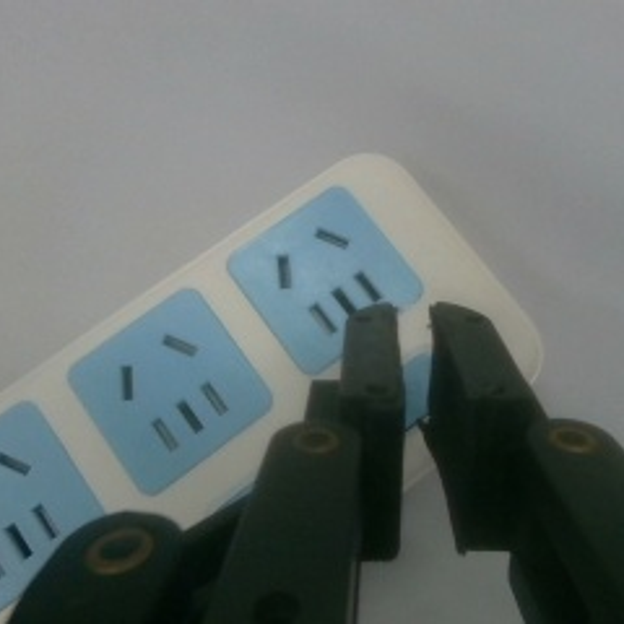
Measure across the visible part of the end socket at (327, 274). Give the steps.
Actual span ≈ 3.4 cm
Endpoints: (266, 321), (382, 233)
Span in the image = √((382 − 266)² + (321 − 233)²) = 146 px
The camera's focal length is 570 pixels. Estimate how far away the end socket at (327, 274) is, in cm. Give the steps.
Depth = focal length × actual span / span in the image = 570 × 3.4 / 146 = 13.3 cm
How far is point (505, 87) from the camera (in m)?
0.177
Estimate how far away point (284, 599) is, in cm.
5.1
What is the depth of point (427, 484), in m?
0.150
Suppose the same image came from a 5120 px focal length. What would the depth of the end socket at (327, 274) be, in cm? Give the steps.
Depth = focal length × actual span / span in the image = 5120 × 3.4 / 146 = 119.2 cm
